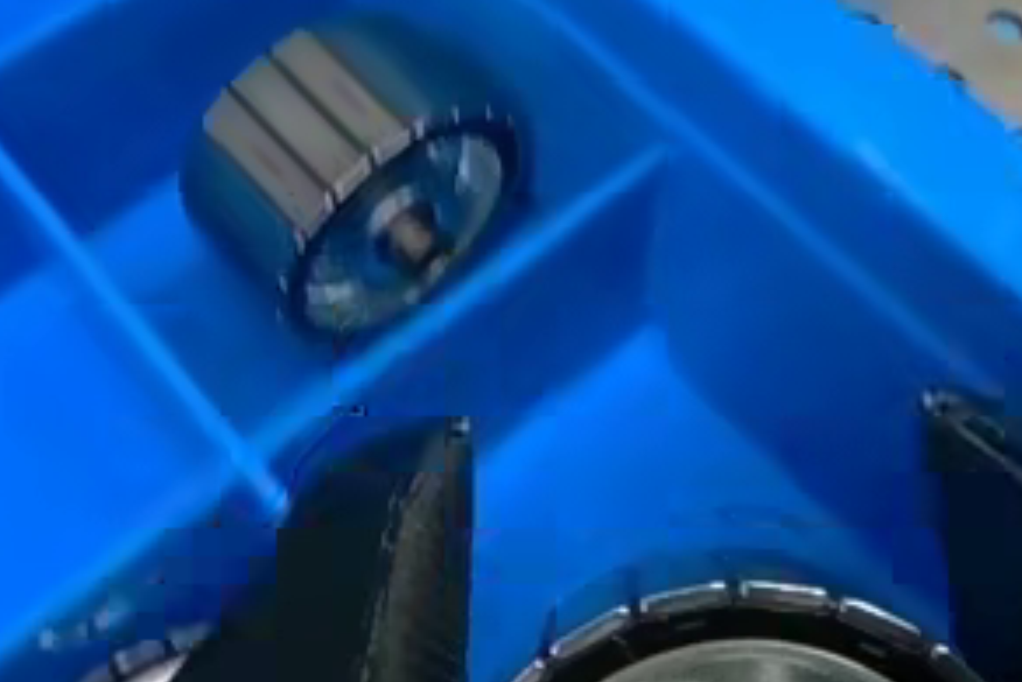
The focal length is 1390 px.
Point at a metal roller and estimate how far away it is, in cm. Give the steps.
Position in the image: (358, 162)
Opposite edges: (250, 270), (461, 60)
Size in pixels = √((461 - 250)² + (270 - 60)²) = 298 px
Real size ≈ 3.3 cm
Distance from the camera = focal length × real size / size in pixels = 1390 × 3.3 / 298 = 15.4 cm
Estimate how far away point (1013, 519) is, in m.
0.093
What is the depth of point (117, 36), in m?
0.161
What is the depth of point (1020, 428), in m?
0.099
